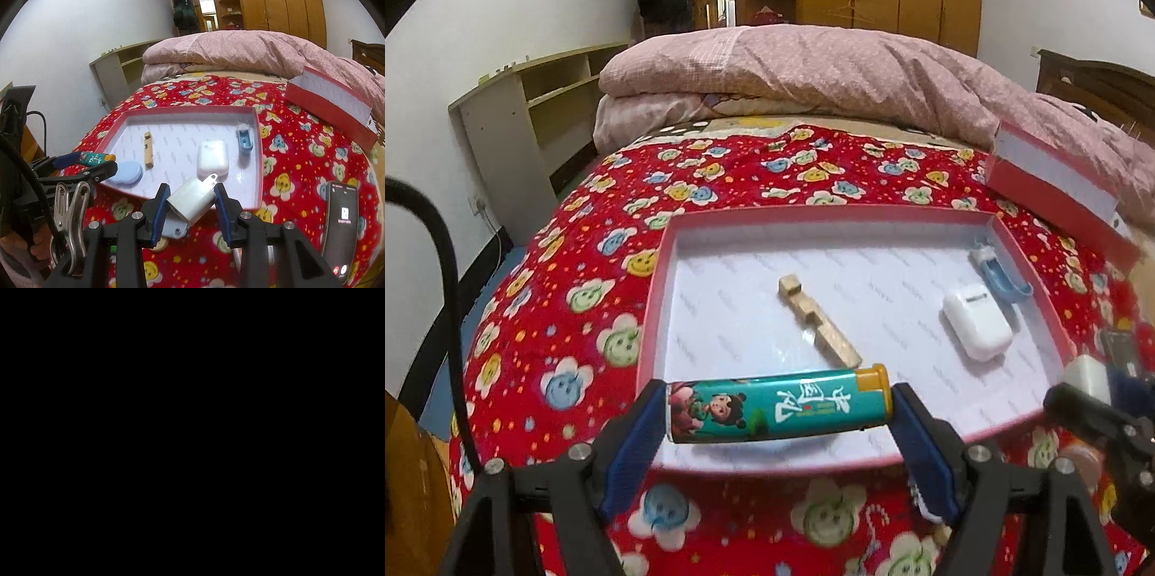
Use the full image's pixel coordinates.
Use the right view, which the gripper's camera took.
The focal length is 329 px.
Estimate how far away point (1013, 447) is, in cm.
15.8
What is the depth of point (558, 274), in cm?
23.8
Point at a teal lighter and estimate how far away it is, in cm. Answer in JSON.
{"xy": [778, 408], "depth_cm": 10.5}
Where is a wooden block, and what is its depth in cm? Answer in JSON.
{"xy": [818, 320], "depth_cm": 20.4}
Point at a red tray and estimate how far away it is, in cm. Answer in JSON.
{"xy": [655, 307], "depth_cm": 18.7}
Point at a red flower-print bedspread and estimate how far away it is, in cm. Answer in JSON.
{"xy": [737, 169], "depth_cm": 36.7}
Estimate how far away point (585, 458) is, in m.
0.067
